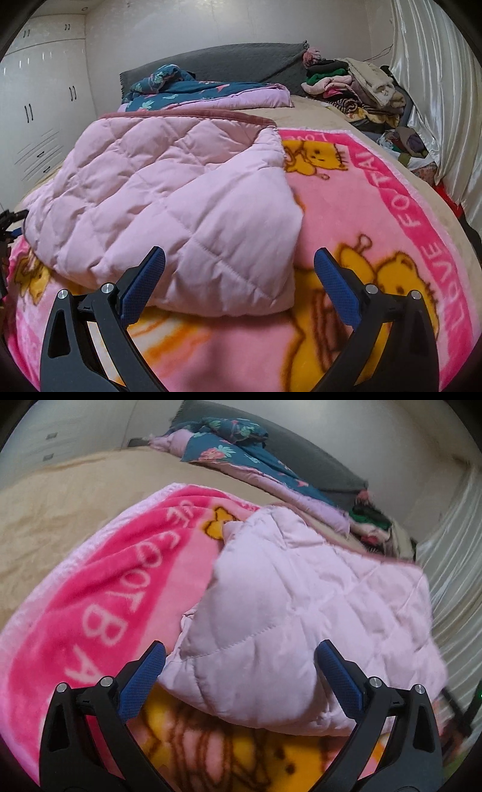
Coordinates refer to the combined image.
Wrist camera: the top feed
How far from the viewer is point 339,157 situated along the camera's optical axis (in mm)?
386

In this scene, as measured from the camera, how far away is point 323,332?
0.394 ft

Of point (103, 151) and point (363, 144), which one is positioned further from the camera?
point (363, 144)

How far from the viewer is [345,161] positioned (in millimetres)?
370

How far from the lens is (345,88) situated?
1084 mm

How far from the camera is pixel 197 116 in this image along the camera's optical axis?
0.717 ft

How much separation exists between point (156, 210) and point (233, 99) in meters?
1.096

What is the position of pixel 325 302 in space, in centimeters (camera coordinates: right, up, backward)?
(8.2, -10.0, -14.3)

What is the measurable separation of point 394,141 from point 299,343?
57.14 inches

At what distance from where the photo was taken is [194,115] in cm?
21.8

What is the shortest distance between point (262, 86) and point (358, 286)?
128.5 cm

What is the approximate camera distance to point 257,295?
117 mm

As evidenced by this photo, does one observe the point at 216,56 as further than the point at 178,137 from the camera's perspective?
Yes

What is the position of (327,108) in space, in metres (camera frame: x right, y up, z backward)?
(0.643, 0.667, -1.143)

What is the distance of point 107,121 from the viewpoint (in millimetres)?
197

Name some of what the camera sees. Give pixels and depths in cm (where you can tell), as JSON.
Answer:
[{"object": "blanket", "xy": [376, 211], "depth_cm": 23.4}, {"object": "jacket", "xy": [169, 193]}, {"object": "curtain", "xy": [437, 90]}]

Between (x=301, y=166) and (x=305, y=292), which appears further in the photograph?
(x=301, y=166)

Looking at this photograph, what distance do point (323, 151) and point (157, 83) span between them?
1.344m
